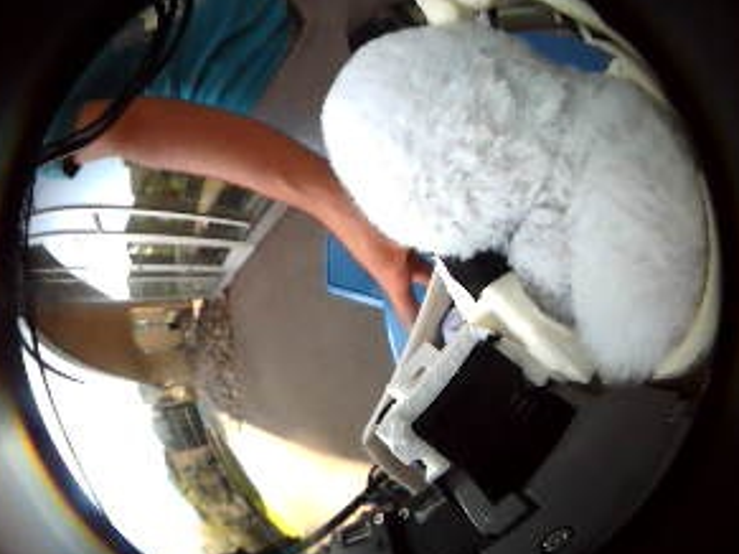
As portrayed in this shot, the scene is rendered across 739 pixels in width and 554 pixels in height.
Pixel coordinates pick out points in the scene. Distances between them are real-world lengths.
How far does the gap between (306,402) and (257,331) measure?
1309mm

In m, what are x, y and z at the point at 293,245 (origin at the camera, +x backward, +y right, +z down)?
(-1.981, -0.813, -0.340)

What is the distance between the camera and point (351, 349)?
4.908 feet

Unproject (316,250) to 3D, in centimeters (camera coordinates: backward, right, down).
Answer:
(-175.0, -49.2, -24.6)

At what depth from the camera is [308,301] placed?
1808 mm

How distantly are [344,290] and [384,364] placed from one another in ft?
2.483

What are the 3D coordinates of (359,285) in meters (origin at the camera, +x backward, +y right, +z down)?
(-0.824, -0.043, 0.038)

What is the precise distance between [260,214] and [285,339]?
1501 mm

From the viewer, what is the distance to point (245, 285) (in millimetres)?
2865

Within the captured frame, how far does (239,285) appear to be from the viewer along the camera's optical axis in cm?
303.8

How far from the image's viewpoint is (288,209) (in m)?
2.074

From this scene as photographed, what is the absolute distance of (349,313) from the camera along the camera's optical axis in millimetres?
1507

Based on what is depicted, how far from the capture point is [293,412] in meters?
2.065

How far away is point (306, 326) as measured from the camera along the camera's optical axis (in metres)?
1.842

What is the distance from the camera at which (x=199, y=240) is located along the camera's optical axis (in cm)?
198.1
